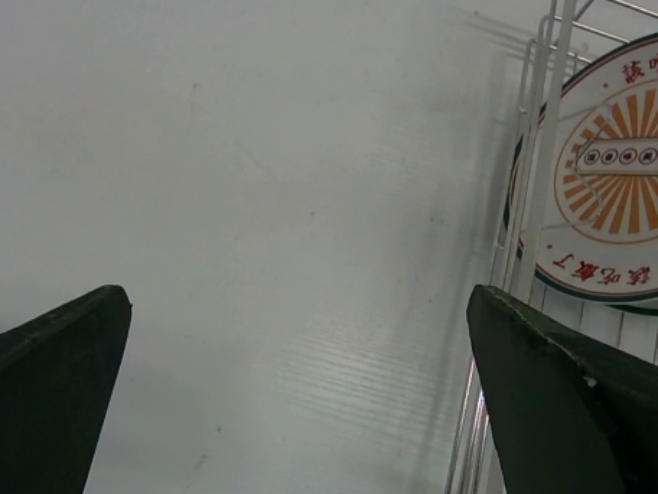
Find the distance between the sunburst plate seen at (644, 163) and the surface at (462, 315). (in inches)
The distance is about 5.8 inches.

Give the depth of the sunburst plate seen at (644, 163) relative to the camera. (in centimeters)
It's roughly 33.6 centimeters from the lens.

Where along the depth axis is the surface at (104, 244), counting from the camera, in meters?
Around 0.358 meters.

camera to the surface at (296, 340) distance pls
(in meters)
Roughly 0.368 meters from the viewpoint.

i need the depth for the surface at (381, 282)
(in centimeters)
Around 38.7 centimeters.

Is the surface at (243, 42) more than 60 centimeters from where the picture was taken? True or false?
false

